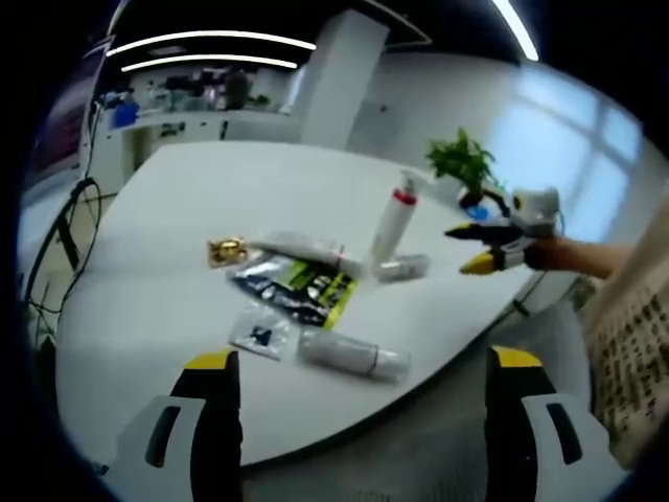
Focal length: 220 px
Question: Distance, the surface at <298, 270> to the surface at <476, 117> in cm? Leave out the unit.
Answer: 264.4

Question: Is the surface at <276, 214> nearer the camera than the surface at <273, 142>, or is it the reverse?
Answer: surface at <276, 214>

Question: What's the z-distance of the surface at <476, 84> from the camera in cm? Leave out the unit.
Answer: 170.8

